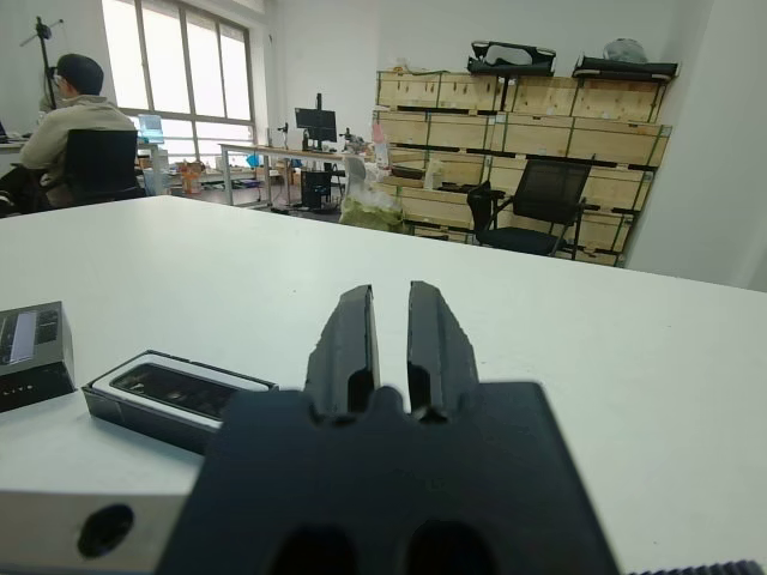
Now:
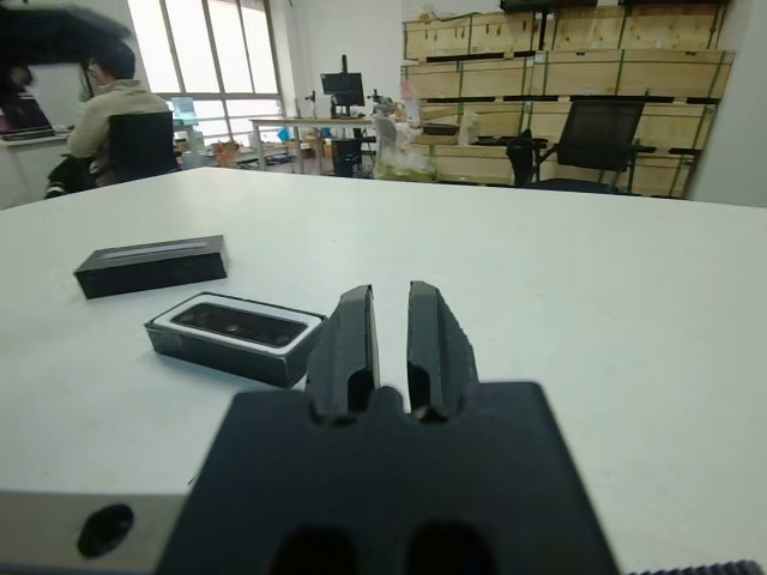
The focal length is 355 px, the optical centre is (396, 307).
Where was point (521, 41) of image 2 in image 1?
[485, 101]
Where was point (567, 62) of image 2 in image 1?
[524, 124]
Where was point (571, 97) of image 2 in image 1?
[526, 155]
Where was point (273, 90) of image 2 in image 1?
[246, 117]
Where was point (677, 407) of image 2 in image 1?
[597, 488]
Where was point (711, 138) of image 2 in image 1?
[648, 201]
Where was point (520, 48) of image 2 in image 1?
[484, 107]
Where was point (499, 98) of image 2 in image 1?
[462, 150]
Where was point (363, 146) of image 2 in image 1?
[333, 179]
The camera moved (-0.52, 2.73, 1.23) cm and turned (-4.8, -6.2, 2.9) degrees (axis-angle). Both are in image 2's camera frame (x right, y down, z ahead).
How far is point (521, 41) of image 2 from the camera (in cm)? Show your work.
In image 1: (485, 101)
Lens distortion: small
Without the rotation = (485, 101) rotated by (4.8, 6.2, -2.9) degrees = (521, 45)
Disparity in y = 45 - 41 = 4 px, too small to triangulate
Estimated depth: about 229.3 cm
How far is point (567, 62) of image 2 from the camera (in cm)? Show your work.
In image 1: (524, 124)
Lens distortion: small
Without the rotation = (524, 124) rotated by (4.8, 6.2, -2.9) degrees = (566, 67)
Disparity in y = 67 - 62 = 5 px, too small to triangulate
Estimated depth: about 217.8 cm
